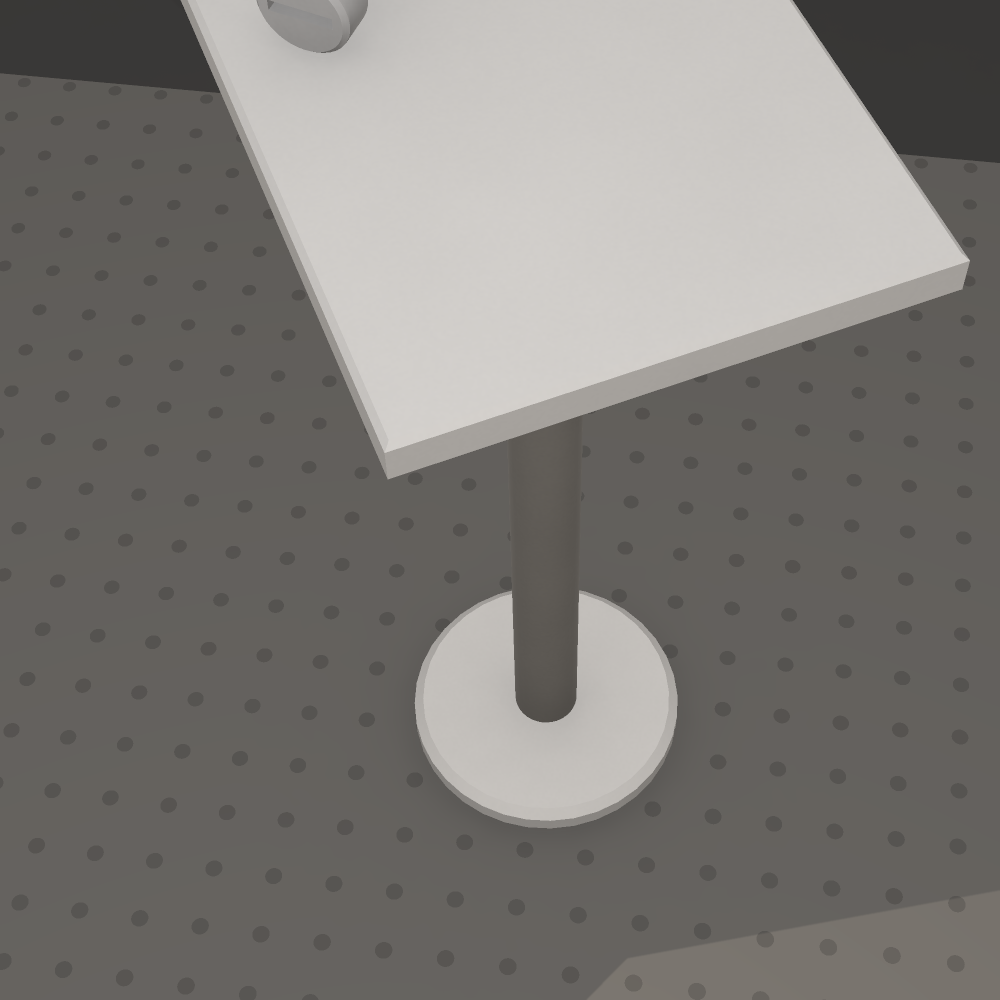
Input: In this picture, how far from the camera is the point at (676,559)?
[1] 46.5 centimetres
[2] 68.1 centimetres
Output: 1
Input: Depth to the point at (794,736), please.
[1] 64.5 centimetres
[2] 43.9 centimetres
Output: 2
Input: Is the camera more than 10 centimetres away from the point at (623,140)?
[1] No
[2] Yes
Output: 2
Input: Please determine whether the point at (147,408) is closer to the camera than the point at (622,934).
[1] No
[2] Yes
Output: 1
Input: How distant is the point at (676,559) from the point at (147,408)?
[1] 13.7 centimetres
[2] 27.7 centimetres
Output: 1
Input: What's the depth of the point at (980,582) in this frame?
[1] 10.4 centimetres
[2] 21.9 centimetres
[3] 46.0 centimetres
Output: 3
Input: Estimate the distance from the camera to the point at (76,987).
[1] 86.6 centimetres
[2] 384.3 centimetres
[3] 41.1 centimetres
[4] 182.5 centimetres
Output: 3
Input: Please compute the straight-line distance between the point at (622,934) and the point at (980,582).
[1] 12.1 centimetres
[2] 17.9 centimetres
Output: 1
